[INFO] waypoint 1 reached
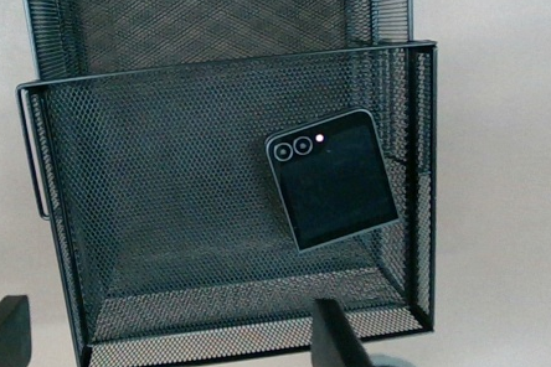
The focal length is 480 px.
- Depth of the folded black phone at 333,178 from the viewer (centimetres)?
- About 31.4 cm.
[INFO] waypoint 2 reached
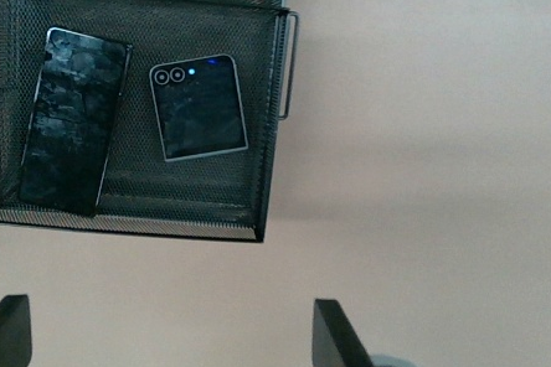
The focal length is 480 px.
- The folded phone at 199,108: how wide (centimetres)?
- Somewhere near 7.1 cm.
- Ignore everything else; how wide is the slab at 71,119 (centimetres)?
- 6.7 cm, roughly.
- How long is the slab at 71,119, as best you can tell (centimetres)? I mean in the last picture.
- About 15.1 cm, I think.
